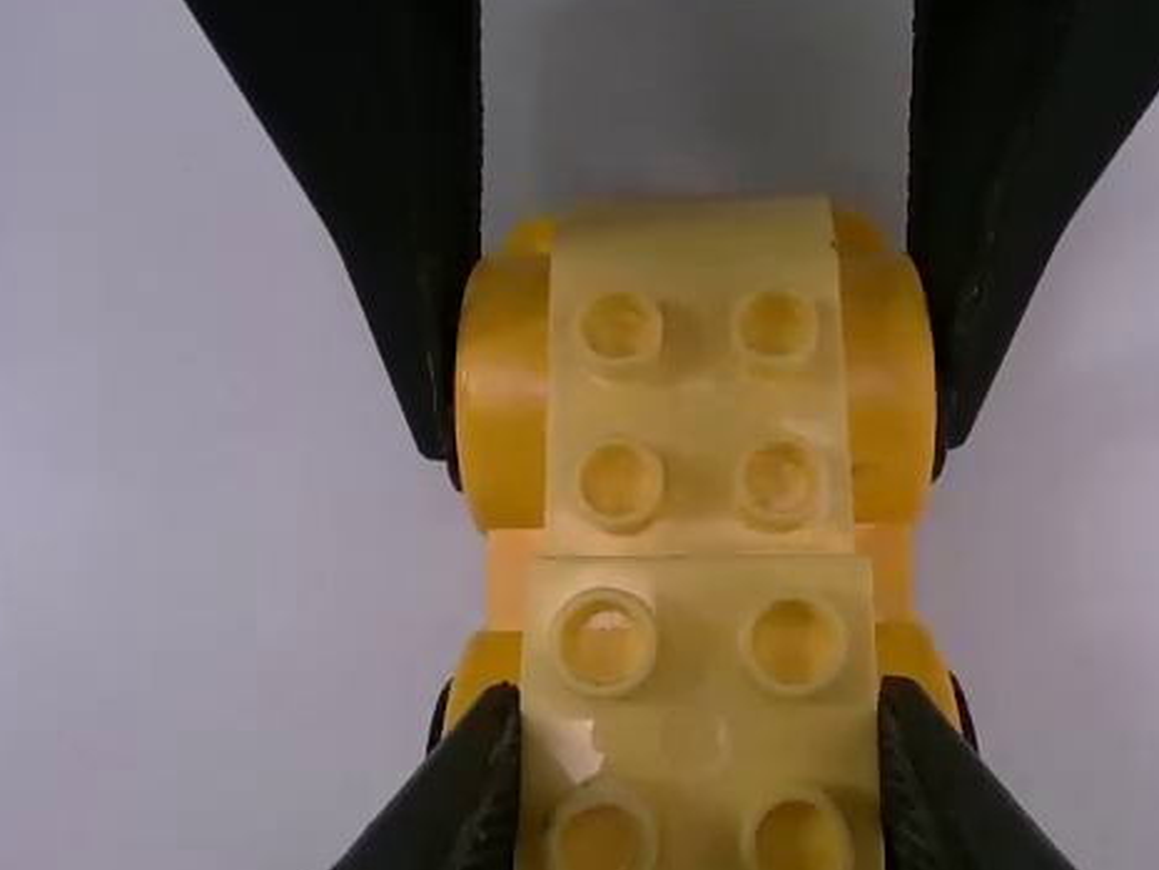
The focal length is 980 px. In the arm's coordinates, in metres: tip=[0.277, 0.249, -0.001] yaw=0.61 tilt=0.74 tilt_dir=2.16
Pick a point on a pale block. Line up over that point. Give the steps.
Pale block: pixel (696, 684)
Spot straight below the gripper: (705, 741)
Error right in the picture ≈ -0.001 m
Error up in the picture ≈ 0.006 m
Picture right, in the arm's axes = (cos(yaw), sin(yaw)) = (cos(0.61), sin(0.61)) = (0.820, 0.573)
Picture up, in the arm's axes = (-sin(yaw), cos(yaw)) = (-0.573, 0.820)
Move = error right × picture right + error up × picture up = -0.001 × (0.820, 0.573) + 0.006 × (-0.573, 0.820) = (-0.004, 0.004) m
Target = tip + move = (0.277, 0.249) + (-0.004, 0.004) = (0.273, 0.253) m
Distance to move = √((-0.004)² + 0.004²) = 0.006 m
Already lined up (within 0.02 m)? 0.006 < 0.02, so yes
